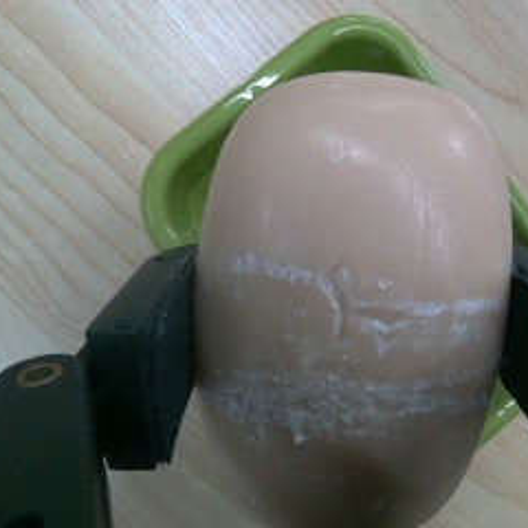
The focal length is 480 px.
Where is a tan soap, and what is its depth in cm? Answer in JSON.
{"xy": [353, 258], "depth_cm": 7.5}
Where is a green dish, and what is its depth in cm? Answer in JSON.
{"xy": [350, 42], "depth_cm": 13.6}
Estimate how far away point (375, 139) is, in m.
0.077
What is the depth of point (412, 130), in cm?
7.8
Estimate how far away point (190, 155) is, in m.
0.134
